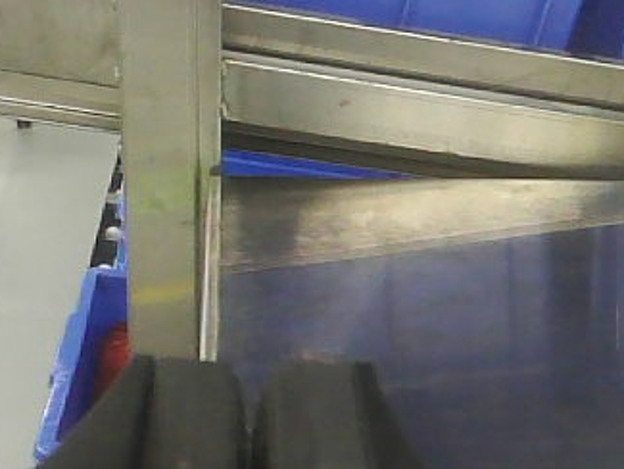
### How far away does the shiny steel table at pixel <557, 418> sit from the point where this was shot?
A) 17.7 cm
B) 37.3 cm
B

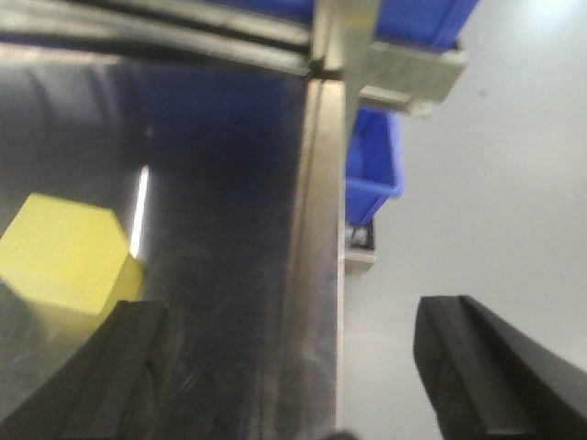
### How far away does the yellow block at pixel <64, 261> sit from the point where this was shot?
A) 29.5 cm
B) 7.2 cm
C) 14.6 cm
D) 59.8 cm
A

